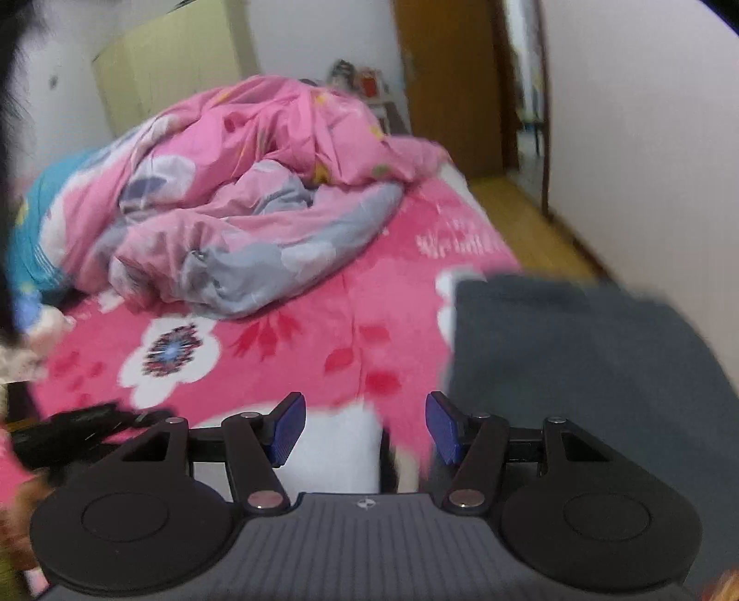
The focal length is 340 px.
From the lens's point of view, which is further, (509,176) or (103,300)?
(509,176)

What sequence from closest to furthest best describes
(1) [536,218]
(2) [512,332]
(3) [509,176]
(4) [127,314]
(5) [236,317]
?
1. (2) [512,332]
2. (5) [236,317]
3. (4) [127,314]
4. (1) [536,218]
5. (3) [509,176]

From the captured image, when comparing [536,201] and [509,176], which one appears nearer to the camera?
[536,201]

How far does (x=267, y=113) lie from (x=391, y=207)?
1.565 ft

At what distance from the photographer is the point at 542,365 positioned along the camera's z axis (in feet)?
0.543

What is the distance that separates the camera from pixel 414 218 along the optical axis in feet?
2.474

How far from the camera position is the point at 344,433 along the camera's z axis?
0.278 m

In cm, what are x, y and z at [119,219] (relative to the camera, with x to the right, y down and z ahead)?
(-68.2, -27.0, 74.1)

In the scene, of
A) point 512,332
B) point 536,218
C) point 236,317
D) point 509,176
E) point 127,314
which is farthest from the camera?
point 509,176

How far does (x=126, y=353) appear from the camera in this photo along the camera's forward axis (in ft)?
1.866

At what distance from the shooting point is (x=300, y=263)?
1.907ft

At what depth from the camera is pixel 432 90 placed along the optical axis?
172.6 centimetres

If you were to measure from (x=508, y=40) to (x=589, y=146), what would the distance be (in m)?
1.326

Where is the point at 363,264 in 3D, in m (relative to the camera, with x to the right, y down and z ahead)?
(-0.007, -0.099, 0.642)

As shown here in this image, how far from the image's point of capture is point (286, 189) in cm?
76.5

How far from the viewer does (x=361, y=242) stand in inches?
26.08

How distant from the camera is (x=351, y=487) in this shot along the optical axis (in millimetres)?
241

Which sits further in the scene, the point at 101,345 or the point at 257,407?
the point at 101,345

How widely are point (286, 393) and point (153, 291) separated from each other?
1.482ft

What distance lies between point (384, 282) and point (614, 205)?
3.606 ft

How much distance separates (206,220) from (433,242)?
17.47 inches

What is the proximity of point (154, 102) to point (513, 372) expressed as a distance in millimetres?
2385

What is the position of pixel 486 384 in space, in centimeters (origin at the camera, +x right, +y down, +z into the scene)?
(5.9, 3.4, 16.1)
